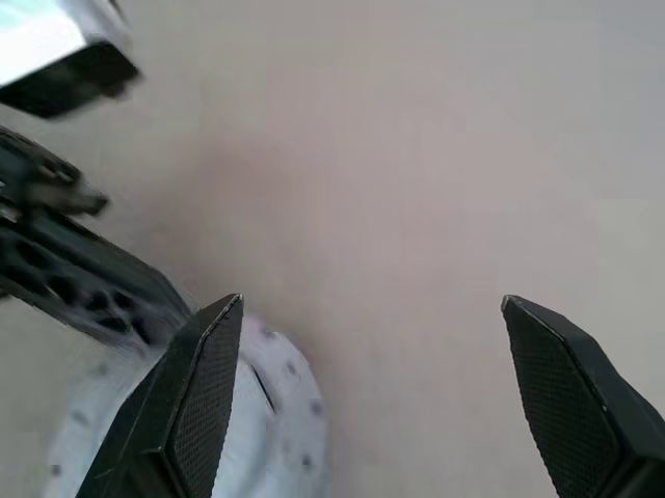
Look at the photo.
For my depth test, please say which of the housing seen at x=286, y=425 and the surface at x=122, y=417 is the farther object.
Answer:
The housing seen at x=286, y=425
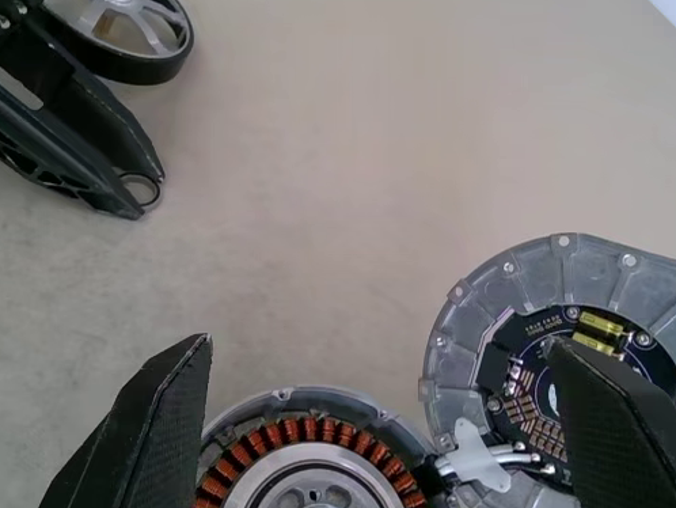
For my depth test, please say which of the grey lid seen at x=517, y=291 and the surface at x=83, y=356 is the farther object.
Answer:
The surface at x=83, y=356
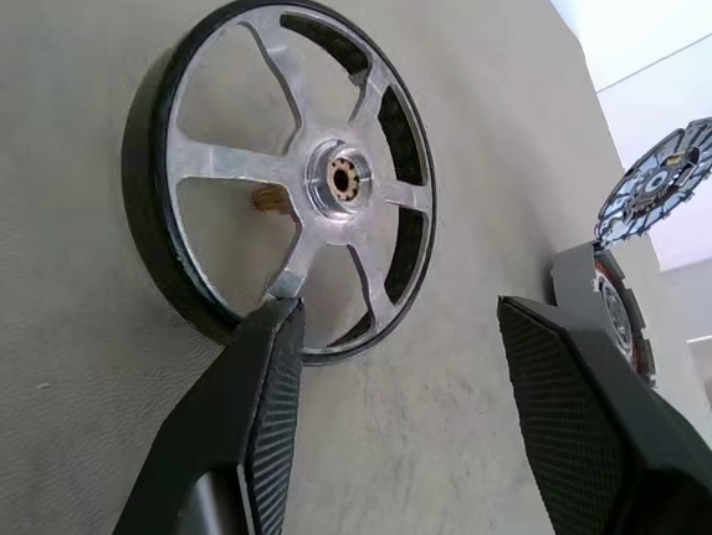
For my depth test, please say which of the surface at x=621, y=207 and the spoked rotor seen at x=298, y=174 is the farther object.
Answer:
The surface at x=621, y=207
